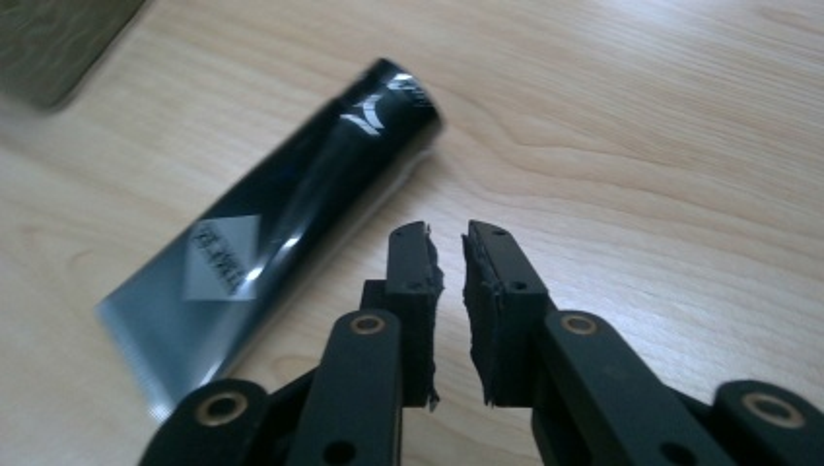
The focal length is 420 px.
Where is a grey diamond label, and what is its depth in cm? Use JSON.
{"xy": [222, 247], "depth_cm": 14.6}
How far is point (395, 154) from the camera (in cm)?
15.0
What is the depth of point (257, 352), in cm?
15.5
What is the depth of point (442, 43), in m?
0.20
